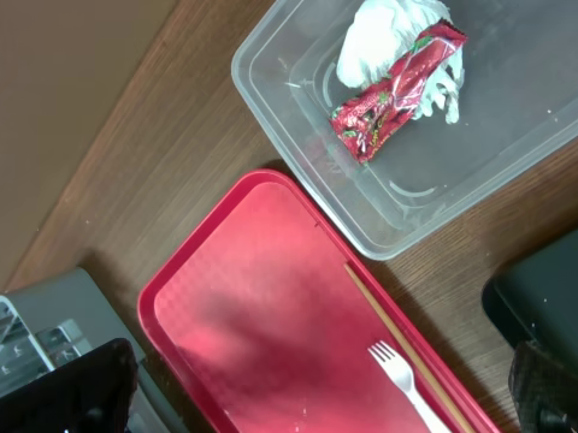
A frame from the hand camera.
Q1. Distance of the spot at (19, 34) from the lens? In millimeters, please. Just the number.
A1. 360

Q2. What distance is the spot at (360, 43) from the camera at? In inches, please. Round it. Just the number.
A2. 12

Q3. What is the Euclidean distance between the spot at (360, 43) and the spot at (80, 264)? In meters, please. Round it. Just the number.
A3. 0.50

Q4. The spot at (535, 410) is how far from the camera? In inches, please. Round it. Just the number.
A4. 3

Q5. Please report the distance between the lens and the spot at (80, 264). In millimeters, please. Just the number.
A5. 583

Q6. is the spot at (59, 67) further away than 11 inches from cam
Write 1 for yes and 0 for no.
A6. 1

